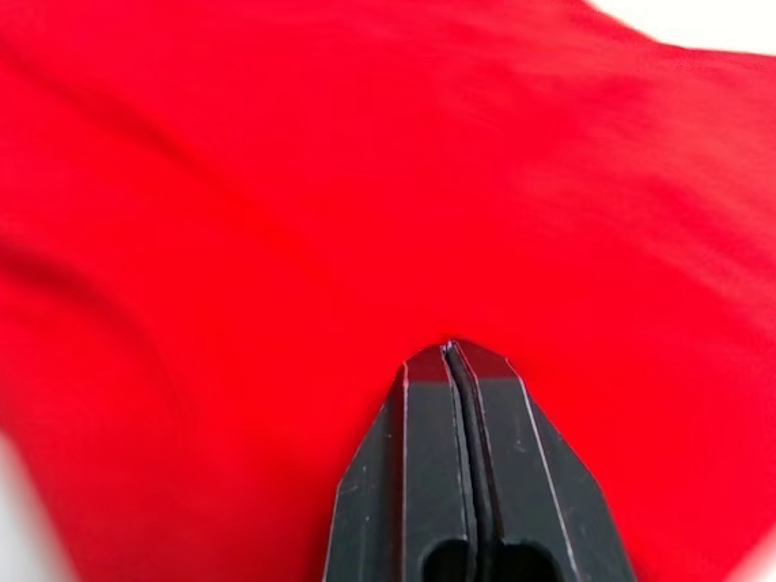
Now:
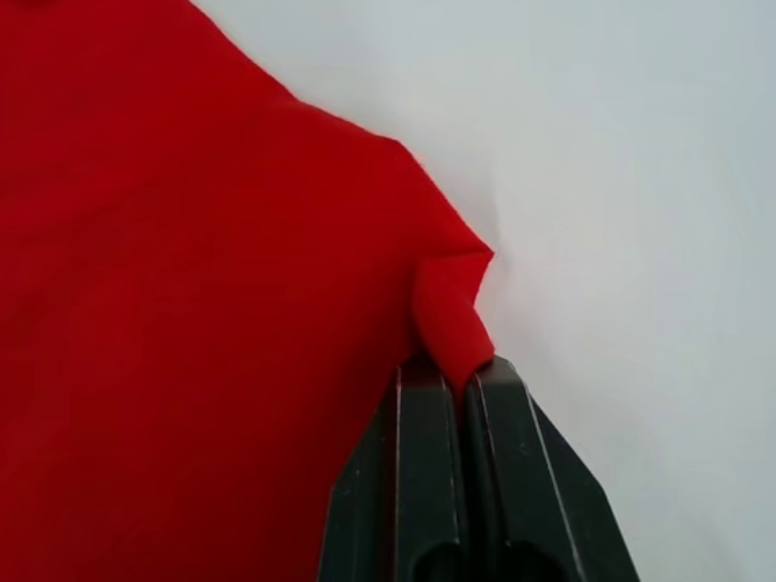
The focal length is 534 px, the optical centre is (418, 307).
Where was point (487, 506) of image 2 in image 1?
on the gripper
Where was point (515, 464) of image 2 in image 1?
on the gripper
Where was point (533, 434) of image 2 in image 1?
on the gripper
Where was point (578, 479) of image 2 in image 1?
on the gripper
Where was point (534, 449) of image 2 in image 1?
on the gripper
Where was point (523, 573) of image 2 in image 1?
on the gripper
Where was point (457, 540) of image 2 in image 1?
on the gripper
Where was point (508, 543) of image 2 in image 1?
on the gripper
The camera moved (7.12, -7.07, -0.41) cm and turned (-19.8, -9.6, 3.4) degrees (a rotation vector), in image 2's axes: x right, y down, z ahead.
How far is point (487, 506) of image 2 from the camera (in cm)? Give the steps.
Match in image 1: it moves with the camera, so can't triangulate
Depth ≈ 6.1 cm
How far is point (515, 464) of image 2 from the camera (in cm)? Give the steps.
Match in image 1: it moves with the camera, so can't triangulate
Depth ≈ 6.2 cm
